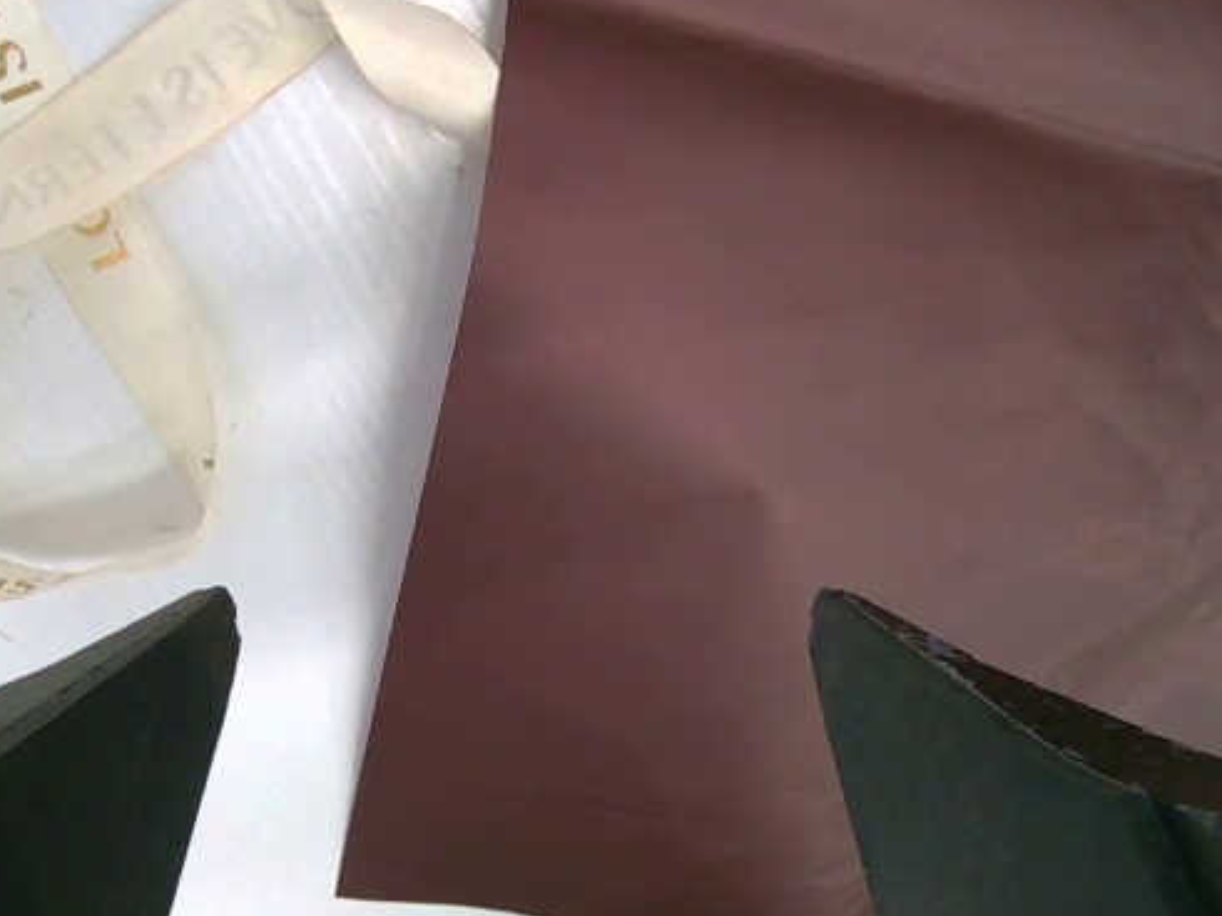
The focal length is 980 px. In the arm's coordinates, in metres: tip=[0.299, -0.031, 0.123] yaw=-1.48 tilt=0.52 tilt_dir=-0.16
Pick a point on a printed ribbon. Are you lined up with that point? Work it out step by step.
Printed ribbon: pixel (58, 170)
Spot straight below the gripper: (467, 411)
Offset right in the picture ≈ -0.086 m
Offset up in the picture ≈ 0.060 m
Picture right, in the arm's axes = (cos(yaw), sin(yaw)) = (cos(-1.48), sin(-1.48)) = (0.091, -0.996)
Picture up, in the arm's axes = (-sin(yaw), cos(yaw)) = (0.996, 0.091)
Move = offset right × picture right + offset up × picture up = -0.086 × (0.091, -0.996) + 0.060 × (0.996, 0.091) = (0.052, 0.091) m
Target = tip + move = (0.299, -0.031) + (0.052, 0.091) = (0.351, 0.060) m
Distance to move = √(0.052² + 0.091²) = 0.105 m
Lined up (within 0.02 m)? 0.105 ≥ 0.02, so no
